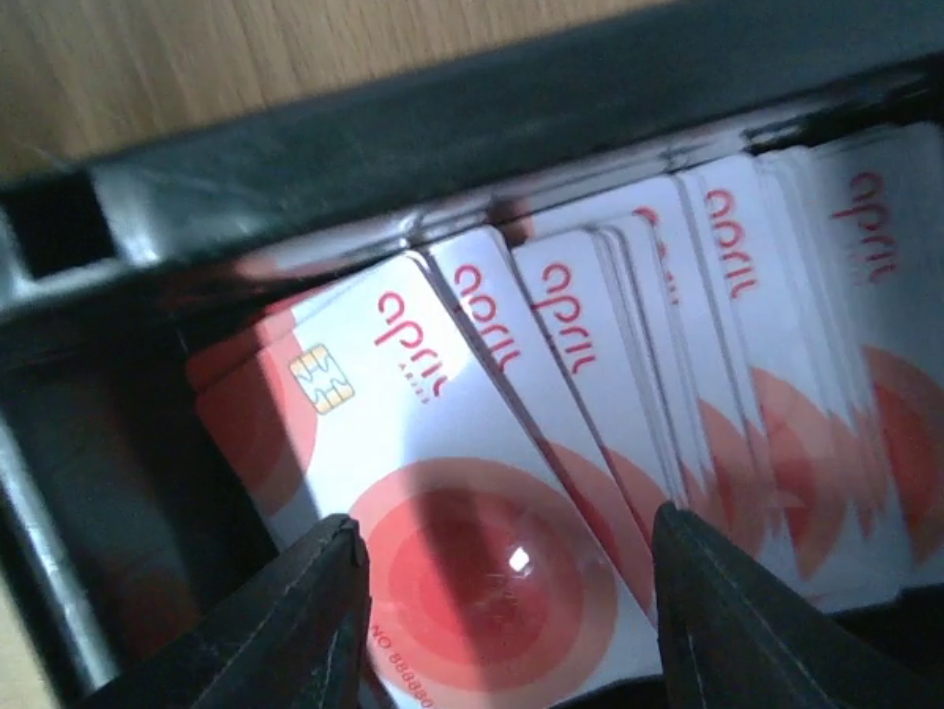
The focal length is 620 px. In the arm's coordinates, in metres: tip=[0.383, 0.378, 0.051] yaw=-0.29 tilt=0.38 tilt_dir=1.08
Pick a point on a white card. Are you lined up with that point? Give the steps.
White card: pixel (502, 607)
Where the gripper would land: (504, 514)
Error right in the picture: about -0.001 m
Error up in the picture: about -0.019 m
Picture right, in the arm's axes = (cos(yaw), sin(yaw)) = (cos(-0.29), sin(-0.29)) = (0.958, -0.286)
Picture up, in the arm's axes = (-sin(yaw), cos(yaw)) = (0.286, 0.958)
Move = error right * picture right + error up * picture up = -0.001 * (0.958, -0.286) + (-0.019) * (0.286, 0.958) = (-0.006, -0.018) m
New position = tip + move = (0.383, 0.378) + (-0.006, -0.018) = (0.377, 0.360) m
Distance to move = sqrt((-0.006)^2 + (-0.018)^2) = 0.019 m
Lined up (within 0.02 m)? 0.019 < 0.02, so yes
